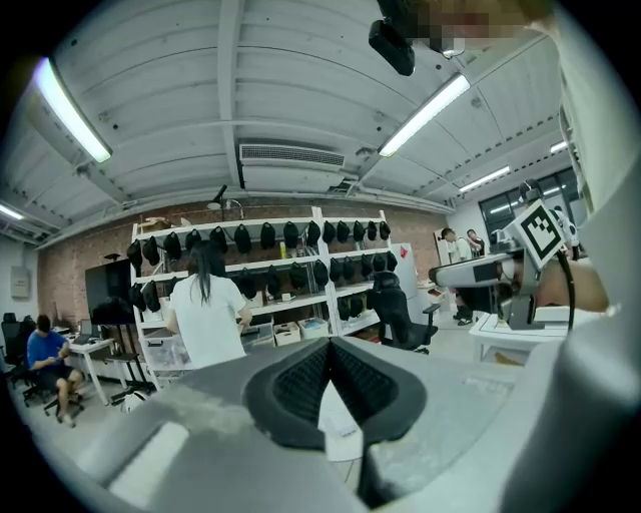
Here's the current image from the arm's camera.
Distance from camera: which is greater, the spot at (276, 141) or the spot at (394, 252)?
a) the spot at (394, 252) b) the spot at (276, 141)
a)
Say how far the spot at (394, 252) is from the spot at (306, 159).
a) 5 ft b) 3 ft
a)
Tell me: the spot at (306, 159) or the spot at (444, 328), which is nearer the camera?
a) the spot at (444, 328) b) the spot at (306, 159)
b)
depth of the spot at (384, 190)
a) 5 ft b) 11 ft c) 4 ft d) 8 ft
d)
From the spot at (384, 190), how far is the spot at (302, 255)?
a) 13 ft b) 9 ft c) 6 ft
c)
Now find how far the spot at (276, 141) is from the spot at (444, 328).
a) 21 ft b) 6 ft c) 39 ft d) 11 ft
d)
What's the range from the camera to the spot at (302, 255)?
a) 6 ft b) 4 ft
a)
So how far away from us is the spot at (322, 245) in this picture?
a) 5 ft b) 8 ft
a)
